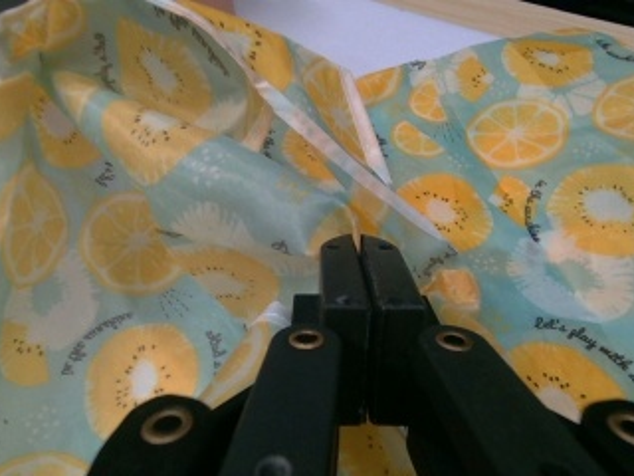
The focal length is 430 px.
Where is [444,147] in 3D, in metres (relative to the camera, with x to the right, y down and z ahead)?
(0.068, -0.048, 0.229)

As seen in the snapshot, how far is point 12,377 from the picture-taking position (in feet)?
0.50

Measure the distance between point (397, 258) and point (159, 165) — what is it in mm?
83

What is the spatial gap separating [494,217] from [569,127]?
64 mm

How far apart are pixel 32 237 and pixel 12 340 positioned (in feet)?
0.13

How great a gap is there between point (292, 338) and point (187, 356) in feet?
0.39

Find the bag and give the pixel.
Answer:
[137, 229]

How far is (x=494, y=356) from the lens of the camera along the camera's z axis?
6.6 centimetres

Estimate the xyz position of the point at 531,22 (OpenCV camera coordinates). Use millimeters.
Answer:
(161, -161, 322)

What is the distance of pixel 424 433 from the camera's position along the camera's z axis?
71 millimetres

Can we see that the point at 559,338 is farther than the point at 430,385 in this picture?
Yes

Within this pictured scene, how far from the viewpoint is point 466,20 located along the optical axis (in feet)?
1.08

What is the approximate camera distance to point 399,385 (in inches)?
3.15

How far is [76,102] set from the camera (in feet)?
0.47

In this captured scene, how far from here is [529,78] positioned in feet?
0.77

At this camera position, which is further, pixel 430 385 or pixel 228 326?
pixel 228 326

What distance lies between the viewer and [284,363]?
0.06m

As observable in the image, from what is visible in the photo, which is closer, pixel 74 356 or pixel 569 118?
pixel 74 356
